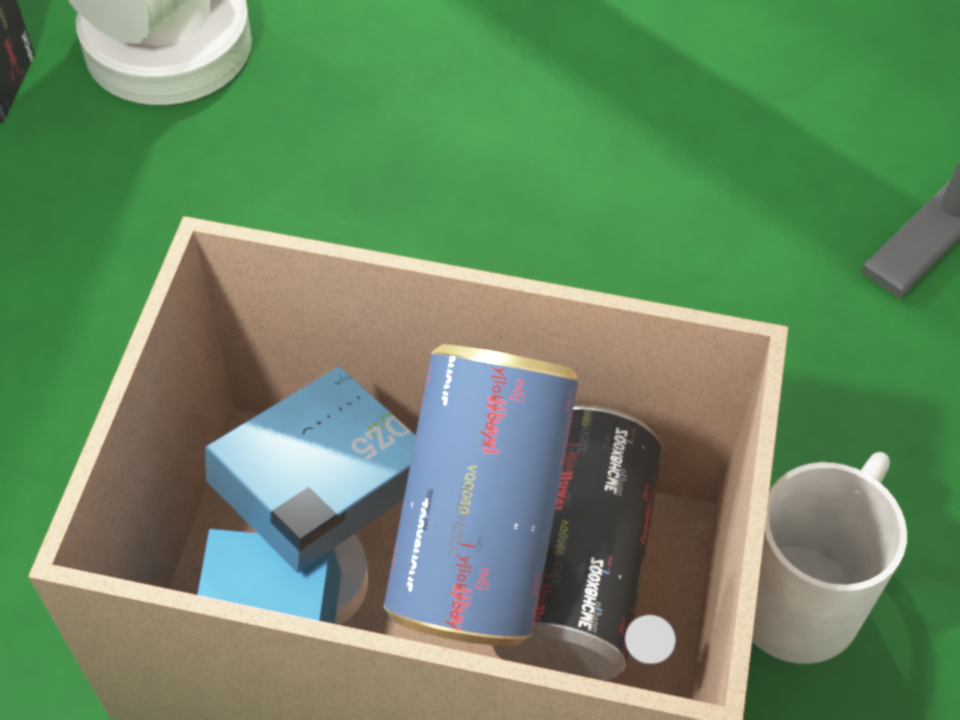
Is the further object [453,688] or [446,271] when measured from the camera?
[446,271]

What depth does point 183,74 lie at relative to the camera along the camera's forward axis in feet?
3.131

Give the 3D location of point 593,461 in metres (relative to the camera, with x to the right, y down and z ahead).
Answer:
(0.054, 0.049, 0.679)

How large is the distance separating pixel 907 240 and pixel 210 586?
495 mm

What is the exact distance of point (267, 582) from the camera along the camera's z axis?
0.692 m

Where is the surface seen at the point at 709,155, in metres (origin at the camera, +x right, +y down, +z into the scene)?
(0.155, -0.138, 0.961)

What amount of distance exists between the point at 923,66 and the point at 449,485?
0.591 metres

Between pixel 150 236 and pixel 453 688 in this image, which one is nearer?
pixel 453 688

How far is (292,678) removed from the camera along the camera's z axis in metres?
0.629

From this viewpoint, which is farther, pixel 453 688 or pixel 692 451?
pixel 692 451

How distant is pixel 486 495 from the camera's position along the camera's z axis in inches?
23.36

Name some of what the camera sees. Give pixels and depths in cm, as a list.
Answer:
- can (594, 547): 65.8 cm

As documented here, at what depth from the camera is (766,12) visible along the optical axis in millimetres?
1040

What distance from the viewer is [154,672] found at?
26.06 inches

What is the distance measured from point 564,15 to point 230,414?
1.331 feet

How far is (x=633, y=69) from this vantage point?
1005mm

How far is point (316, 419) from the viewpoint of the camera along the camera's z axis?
2.337ft

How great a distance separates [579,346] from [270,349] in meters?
0.177
